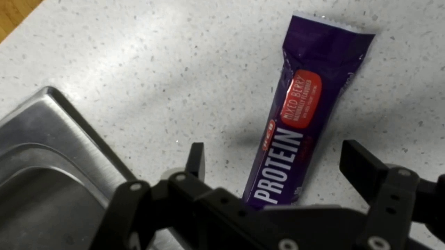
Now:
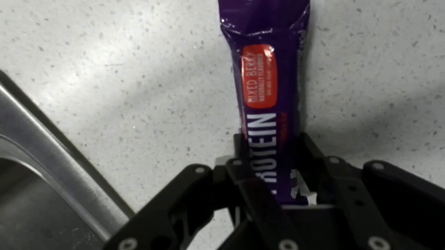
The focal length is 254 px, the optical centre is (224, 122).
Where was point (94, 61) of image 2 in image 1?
[144, 81]
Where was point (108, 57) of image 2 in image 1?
[158, 78]
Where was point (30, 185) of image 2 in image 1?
[55, 194]
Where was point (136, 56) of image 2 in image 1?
[184, 77]
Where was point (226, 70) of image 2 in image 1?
[267, 90]
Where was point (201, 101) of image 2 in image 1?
[242, 118]
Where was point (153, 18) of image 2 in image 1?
[202, 44]
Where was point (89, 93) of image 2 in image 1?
[137, 110]
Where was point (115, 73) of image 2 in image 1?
[163, 92]
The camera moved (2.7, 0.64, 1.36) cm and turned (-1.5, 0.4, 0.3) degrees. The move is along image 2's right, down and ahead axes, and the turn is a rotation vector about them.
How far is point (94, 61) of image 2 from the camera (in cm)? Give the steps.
Same point in image 1: (144, 81)
Lens distortion: small
Without the rotation = (144, 81) rotated by (1.5, -0.4, -0.3) degrees = (141, 74)
Shift in x = 141 − 94 = 47 px
Pixels from centre = 141 − 224 = -83 px
Depth = (focal length × move right − pixels from centre × move ahead) / shift = (254 × 2.7 − (-83) × 1.36) / 47 = (685.8 − (-112.88)) / 47 = 798.68 / 47 = 17.0 cm
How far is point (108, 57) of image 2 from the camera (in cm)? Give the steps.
Same point in image 1: (158, 78)
Lens distortion: small
Without the rotation = (158, 78) rotated by (1.5, -0.4, -0.3) degrees = (156, 71)
Shift in x = 156 − 108 = 48 px
Pixels from centre = 156 − 224 = -68 px
Depth = (focal length × move right − pixels from centre × move ahead) / shift = (254 × 2.7 − (-68) × 1.36) / 48 = (685.8 − (-92.48)) / 48 = 778.28 / 48 = 16.2 cm
